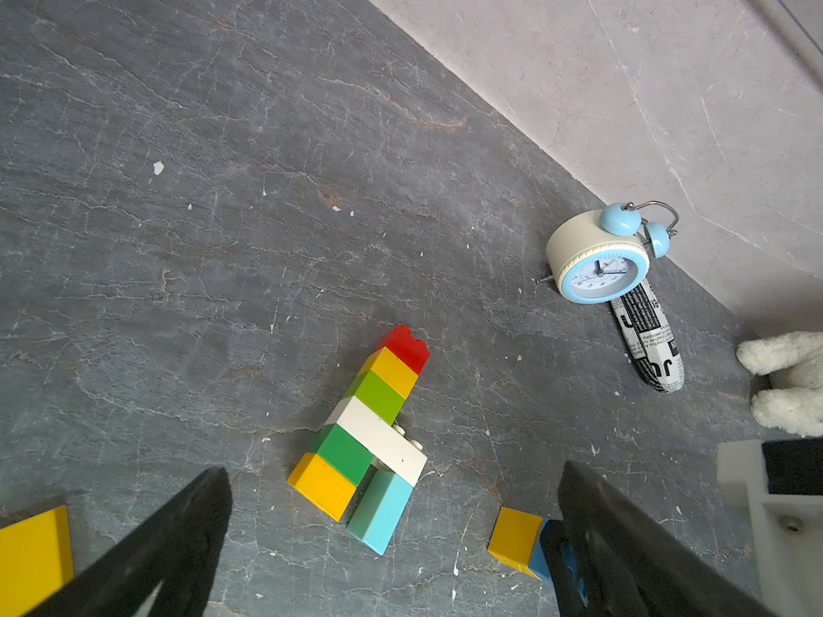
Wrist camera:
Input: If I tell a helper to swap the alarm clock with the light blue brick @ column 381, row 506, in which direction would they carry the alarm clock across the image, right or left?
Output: Left
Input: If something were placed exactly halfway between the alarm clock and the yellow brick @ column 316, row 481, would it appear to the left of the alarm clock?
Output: Yes
